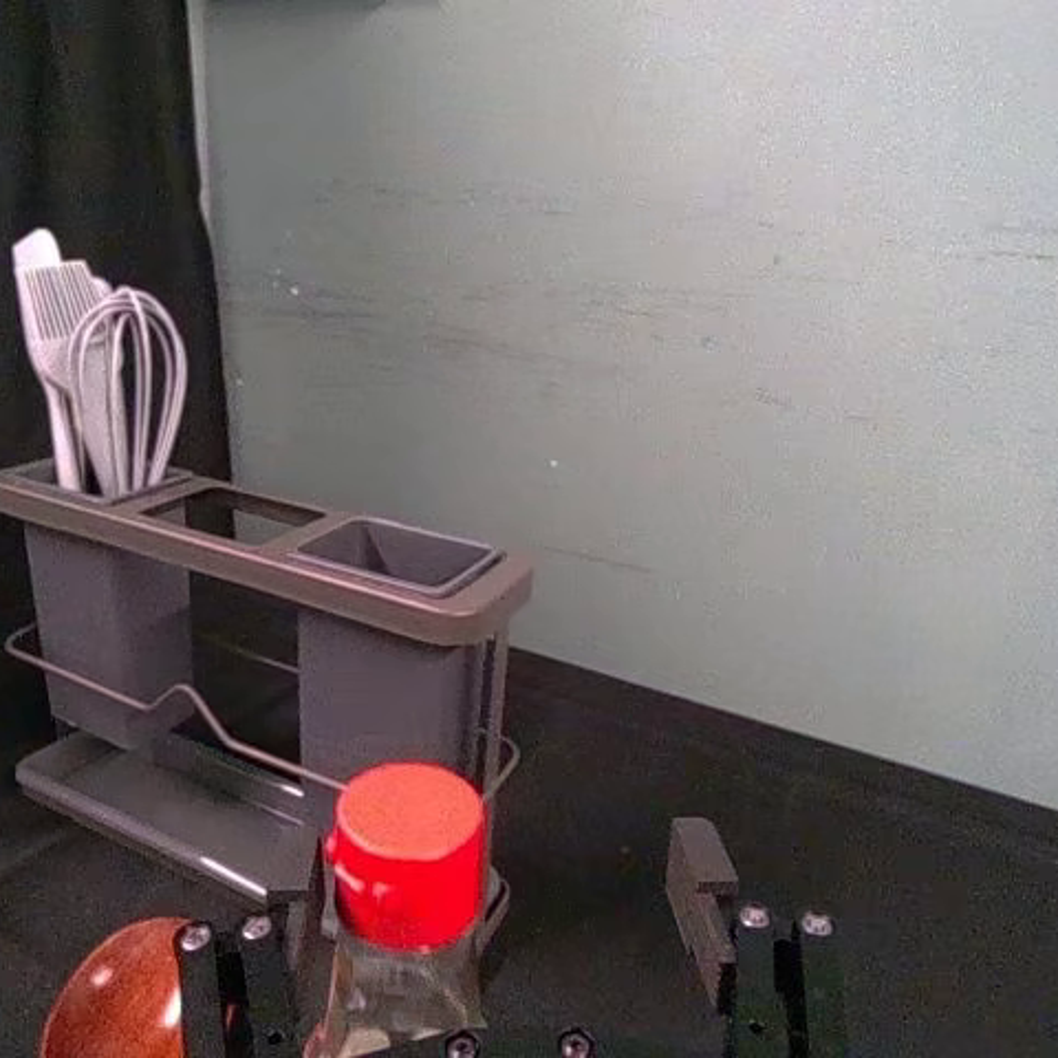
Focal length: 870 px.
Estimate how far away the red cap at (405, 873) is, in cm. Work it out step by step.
Actual size ≈ 3.5 cm
Edge pixels: (405, 763), (405, 948)
Size in the image = 948 - 763 = 185 px
Depth = focal length * actual size / size in the image = 870 * 3.5 / 185 = 16.5 cm
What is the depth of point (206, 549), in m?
0.311
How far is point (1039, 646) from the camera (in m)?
0.686
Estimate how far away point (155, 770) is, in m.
0.431
